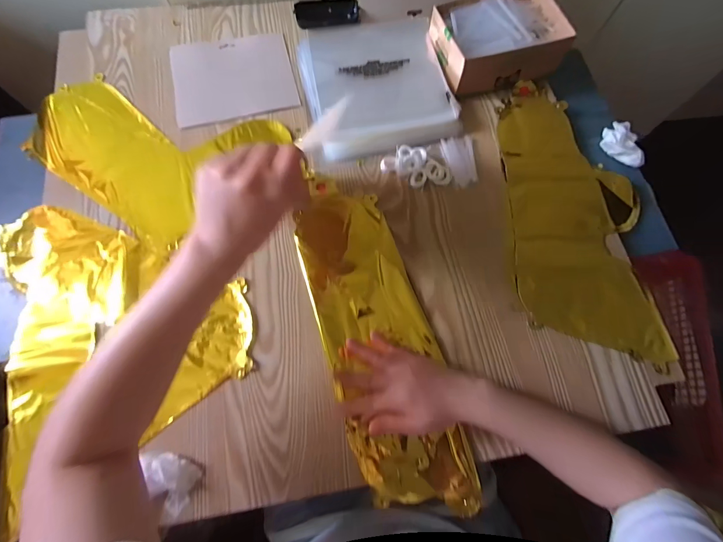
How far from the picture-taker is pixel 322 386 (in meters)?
0.412

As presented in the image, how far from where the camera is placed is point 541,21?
54.3cm

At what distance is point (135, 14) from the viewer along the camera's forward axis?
23.80 inches

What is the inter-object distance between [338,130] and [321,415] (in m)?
0.403

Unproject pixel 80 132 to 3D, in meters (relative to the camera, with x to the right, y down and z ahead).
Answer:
(-0.441, -0.218, 0.526)

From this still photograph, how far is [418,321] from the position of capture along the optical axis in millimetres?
439

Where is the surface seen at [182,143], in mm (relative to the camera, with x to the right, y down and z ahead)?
(-279, -199, 524)

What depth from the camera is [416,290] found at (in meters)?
0.450

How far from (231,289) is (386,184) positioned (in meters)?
0.266

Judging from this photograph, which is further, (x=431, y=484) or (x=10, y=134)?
(x=10, y=134)

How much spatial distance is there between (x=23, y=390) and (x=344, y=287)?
417 millimetres

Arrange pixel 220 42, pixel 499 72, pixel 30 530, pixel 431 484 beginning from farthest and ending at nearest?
pixel 220 42 → pixel 499 72 → pixel 431 484 → pixel 30 530

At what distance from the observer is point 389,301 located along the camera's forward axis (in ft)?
1.462

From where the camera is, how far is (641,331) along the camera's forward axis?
0.439 metres

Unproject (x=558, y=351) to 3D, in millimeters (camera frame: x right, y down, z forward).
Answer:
(252, 103, 430)

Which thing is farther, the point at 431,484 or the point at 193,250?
the point at 431,484

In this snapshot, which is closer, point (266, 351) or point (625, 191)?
point (266, 351)

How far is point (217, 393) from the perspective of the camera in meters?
0.411

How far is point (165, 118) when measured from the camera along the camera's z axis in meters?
0.536

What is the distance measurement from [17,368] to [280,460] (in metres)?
0.342

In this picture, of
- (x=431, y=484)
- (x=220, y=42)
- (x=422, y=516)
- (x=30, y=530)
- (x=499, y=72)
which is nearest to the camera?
(x=30, y=530)

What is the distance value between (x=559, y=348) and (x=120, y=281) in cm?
59.0

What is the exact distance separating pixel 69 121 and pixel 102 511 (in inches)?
22.80
